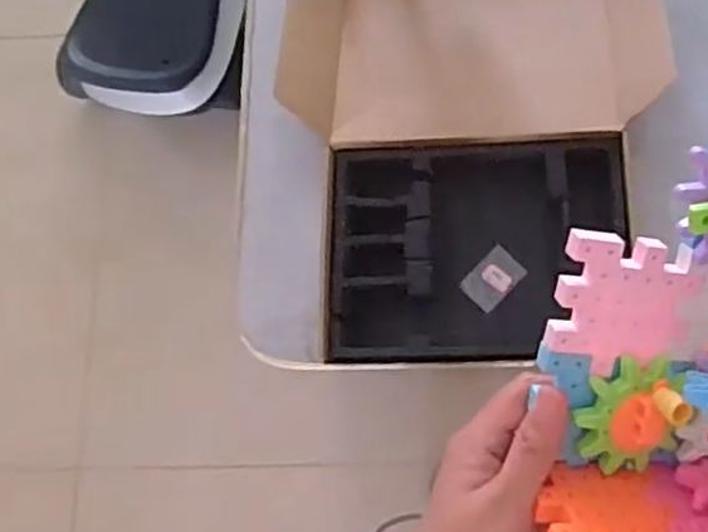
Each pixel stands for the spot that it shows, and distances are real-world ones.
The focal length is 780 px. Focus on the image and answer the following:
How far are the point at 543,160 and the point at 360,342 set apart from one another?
0.303m

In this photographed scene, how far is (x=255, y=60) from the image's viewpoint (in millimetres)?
1061

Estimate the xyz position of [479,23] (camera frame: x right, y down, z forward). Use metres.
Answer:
(0.168, -0.323, 1.005)

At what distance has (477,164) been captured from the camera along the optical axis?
3.028ft

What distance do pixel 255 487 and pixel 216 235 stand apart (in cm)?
44.1

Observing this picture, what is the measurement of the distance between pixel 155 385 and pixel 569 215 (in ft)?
2.717

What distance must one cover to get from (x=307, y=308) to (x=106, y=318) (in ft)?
2.019

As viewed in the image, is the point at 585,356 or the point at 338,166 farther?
the point at 338,166

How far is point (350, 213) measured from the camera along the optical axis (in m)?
0.942

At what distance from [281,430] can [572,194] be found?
648 mm

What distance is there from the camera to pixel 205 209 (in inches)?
58.32

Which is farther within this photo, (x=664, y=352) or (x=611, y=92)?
(x=611, y=92)

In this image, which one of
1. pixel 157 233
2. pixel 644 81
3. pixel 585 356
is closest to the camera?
pixel 585 356

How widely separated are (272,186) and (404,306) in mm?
259

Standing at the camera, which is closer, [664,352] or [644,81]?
[664,352]

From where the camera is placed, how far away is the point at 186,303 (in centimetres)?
146.3

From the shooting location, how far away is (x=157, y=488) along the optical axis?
139.7 cm

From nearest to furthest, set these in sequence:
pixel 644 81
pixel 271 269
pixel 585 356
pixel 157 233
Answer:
pixel 585 356
pixel 644 81
pixel 271 269
pixel 157 233

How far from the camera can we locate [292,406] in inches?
50.99

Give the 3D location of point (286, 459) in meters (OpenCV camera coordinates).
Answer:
(-0.097, 0.300, 1.299)

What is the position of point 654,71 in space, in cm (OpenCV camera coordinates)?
(35.7, -23.2, 87.4)

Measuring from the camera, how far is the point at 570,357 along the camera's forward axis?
33.7 centimetres

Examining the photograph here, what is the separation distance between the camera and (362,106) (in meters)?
0.971
